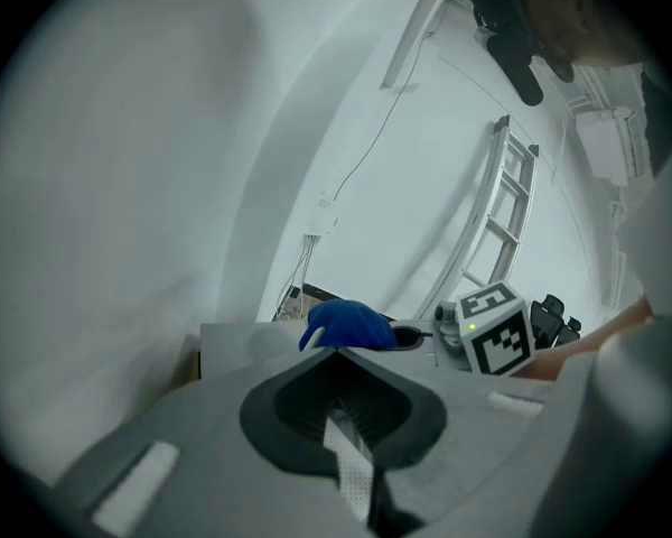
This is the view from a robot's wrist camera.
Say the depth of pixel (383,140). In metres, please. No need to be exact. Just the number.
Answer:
0.85
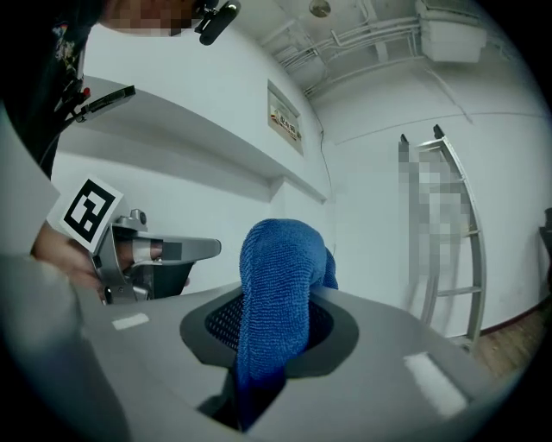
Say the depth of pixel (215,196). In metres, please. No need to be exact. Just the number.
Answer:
0.51
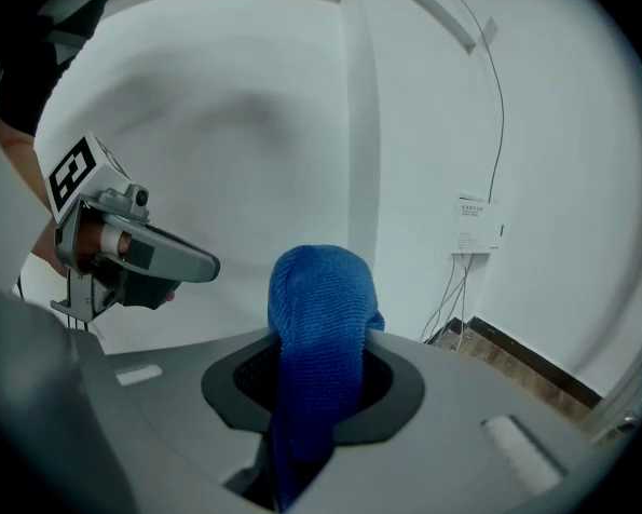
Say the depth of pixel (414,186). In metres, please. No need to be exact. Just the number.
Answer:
0.31
